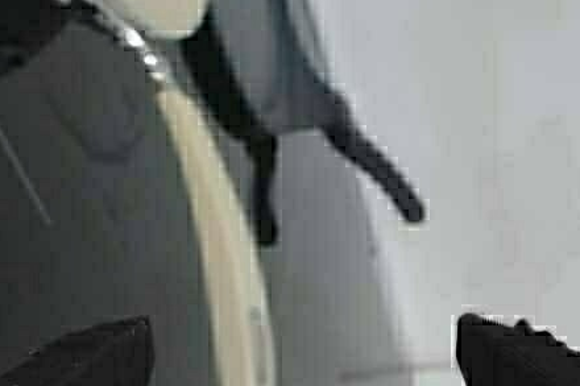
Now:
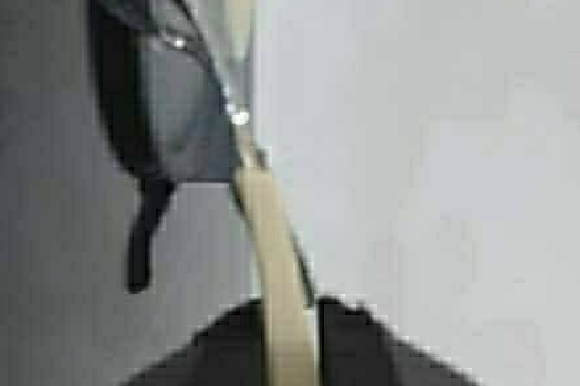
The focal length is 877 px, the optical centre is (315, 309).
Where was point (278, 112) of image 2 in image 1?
[355, 57]
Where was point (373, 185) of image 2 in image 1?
[457, 99]
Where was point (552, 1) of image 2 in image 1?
out of view
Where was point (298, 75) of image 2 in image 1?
[365, 19]
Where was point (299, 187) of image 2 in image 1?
[391, 120]
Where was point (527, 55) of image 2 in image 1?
out of view
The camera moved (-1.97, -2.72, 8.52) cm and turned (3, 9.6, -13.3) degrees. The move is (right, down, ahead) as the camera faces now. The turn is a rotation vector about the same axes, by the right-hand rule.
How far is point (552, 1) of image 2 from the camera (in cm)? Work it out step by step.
Match in image 1: out of view, so can't triangulate
Estimated depth ~ 69.3 cm
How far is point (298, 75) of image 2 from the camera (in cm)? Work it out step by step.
Match in image 1: (365, 19)
Lens distortion: small
Without the rotation = (365, 19) rotated by (-3, -9.6, 13.3) degrees = (279, 71)
Parallax in x = 279 - 298 = -19 px
Pixels from centre = 279 - 315 = -36 px
Depth = (focal length * move right - pixels from centre * move ahead) / parallax = (877 * (-1.97) - (-36) * 8.52) / (-19) = (-1727.69 - (-306.72)) / (-19) = -1420.97 / (-19) = 74.8 cm
